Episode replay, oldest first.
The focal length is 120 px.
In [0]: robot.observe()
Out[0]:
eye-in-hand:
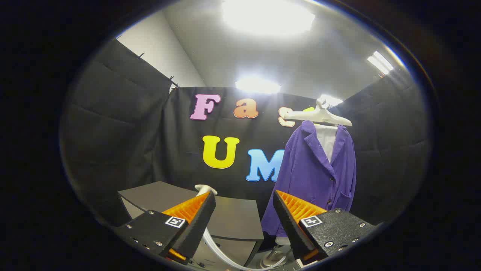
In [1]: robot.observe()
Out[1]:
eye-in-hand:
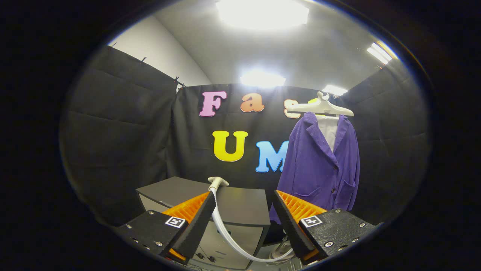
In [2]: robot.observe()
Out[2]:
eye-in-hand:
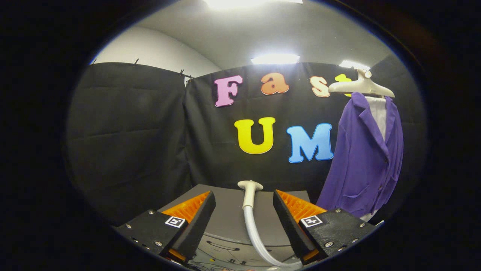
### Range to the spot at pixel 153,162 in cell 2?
72.8 centimetres

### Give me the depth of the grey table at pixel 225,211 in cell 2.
37.6 centimetres

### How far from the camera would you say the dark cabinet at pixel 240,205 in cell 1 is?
40.8 centimetres

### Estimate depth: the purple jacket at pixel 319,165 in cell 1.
45.6 centimetres

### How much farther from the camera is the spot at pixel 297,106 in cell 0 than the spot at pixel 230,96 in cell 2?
16.0 centimetres

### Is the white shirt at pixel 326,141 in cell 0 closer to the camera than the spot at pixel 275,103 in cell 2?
yes

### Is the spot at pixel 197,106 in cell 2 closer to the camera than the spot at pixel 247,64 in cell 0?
yes

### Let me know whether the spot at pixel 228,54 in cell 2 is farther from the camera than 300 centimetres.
no

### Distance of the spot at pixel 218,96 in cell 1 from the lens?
121.7 centimetres

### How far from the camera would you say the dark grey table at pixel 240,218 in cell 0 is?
34.6 centimetres

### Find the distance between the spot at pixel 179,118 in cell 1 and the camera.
109.5 centimetres

